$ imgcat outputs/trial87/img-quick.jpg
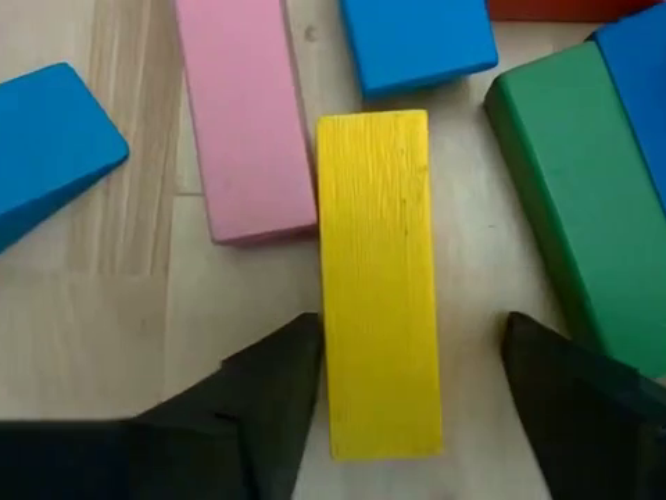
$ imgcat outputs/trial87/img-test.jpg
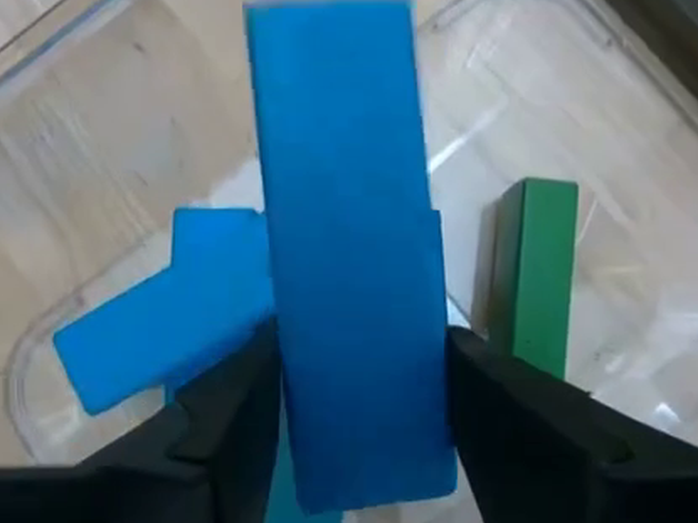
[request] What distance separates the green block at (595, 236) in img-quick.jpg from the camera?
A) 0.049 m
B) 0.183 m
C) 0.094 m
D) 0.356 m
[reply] C
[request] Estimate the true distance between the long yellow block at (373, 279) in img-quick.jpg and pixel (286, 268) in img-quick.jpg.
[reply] 0.027 m
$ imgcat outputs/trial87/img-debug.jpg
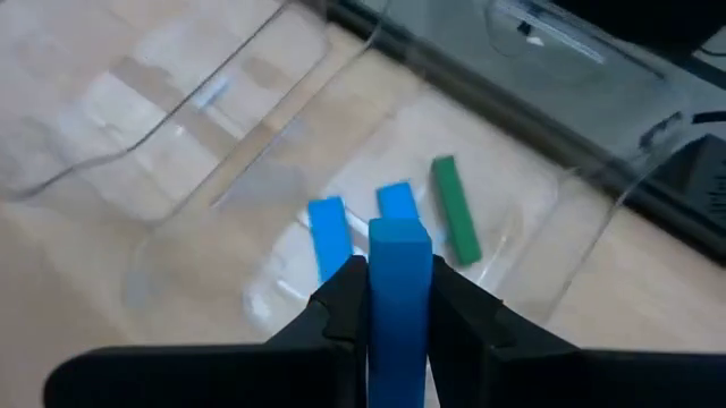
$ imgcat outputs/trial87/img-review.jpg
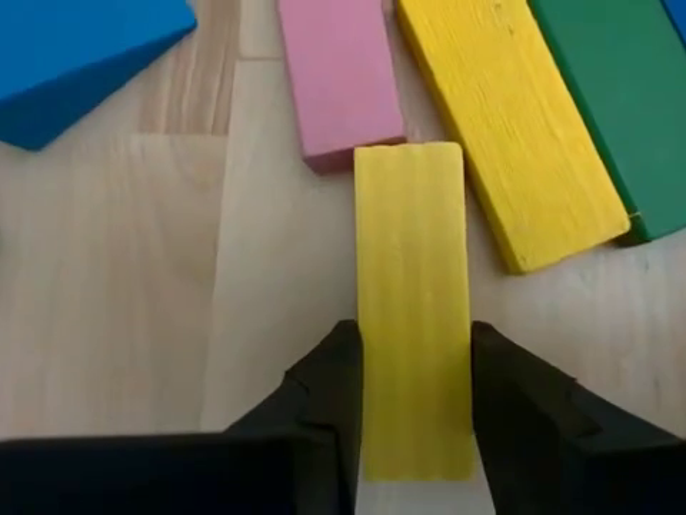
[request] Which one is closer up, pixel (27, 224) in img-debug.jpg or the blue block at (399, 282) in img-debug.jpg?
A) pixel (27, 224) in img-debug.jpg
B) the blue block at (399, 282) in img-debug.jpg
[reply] B
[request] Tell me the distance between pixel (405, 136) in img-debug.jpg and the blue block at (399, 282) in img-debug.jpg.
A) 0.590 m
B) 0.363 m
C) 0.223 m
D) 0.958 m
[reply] C
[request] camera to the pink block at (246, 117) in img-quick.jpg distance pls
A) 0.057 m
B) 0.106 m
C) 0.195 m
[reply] B
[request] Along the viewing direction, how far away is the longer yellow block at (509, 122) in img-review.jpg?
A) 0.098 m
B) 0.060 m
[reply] A
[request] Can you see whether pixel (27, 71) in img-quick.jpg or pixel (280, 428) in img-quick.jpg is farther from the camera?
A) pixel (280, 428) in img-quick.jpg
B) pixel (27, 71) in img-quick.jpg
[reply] B
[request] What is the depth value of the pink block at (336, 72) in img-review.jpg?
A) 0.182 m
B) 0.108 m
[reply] B
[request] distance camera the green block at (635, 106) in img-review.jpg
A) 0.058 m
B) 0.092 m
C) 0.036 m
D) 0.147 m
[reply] B
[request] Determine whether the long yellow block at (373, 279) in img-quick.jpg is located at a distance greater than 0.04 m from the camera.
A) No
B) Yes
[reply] B
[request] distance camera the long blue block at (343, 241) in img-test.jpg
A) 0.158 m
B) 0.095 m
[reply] B
